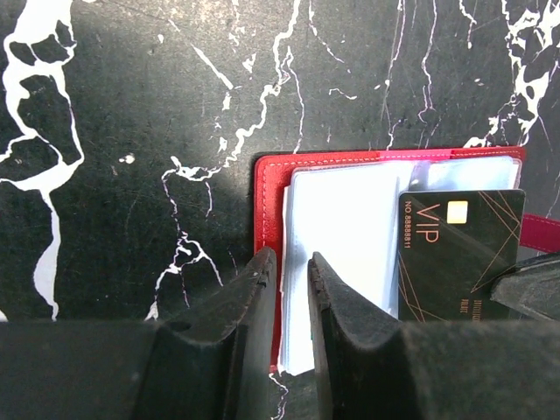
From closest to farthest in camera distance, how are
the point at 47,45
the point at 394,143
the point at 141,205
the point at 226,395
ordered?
1. the point at 226,395
2. the point at 47,45
3. the point at 141,205
4. the point at 394,143

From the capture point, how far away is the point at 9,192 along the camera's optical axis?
11.6cm

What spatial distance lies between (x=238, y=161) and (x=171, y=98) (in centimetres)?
3.2

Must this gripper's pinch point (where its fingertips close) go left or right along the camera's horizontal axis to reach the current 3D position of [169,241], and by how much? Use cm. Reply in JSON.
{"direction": "left", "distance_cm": 4.5}

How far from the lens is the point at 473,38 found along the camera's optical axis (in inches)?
6.58

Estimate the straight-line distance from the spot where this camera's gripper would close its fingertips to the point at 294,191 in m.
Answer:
0.027

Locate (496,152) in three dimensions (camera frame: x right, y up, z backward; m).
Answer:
(0.115, 0.030, -0.194)

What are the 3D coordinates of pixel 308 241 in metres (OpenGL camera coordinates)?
(0.012, -0.013, -0.163)

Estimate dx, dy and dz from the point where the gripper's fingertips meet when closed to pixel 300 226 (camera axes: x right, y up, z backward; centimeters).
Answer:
(0.5, 1.2, -1.0)

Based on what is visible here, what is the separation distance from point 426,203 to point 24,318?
164mm

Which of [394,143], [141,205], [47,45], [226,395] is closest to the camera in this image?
[226,395]

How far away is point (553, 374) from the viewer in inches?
1.16

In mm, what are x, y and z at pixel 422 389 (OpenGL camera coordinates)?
(12, -15, -31)

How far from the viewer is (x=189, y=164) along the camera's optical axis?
0.443 ft

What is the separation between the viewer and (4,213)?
0.117 meters

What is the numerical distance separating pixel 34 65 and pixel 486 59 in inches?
7.18

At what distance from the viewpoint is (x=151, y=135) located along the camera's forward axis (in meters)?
0.127

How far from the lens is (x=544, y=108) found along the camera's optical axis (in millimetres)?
204

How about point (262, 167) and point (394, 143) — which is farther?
point (394, 143)

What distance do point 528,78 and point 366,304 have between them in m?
0.174

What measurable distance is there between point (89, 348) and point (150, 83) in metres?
0.106

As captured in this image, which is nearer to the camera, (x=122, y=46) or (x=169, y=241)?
(x=122, y=46)

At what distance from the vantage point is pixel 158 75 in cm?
12.1

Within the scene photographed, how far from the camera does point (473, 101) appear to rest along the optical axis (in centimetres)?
18.1

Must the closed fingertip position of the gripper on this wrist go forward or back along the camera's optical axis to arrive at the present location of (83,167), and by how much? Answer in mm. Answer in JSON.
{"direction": "back", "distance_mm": 28}

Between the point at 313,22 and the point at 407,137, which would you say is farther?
the point at 407,137

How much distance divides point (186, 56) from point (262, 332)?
8.9 cm
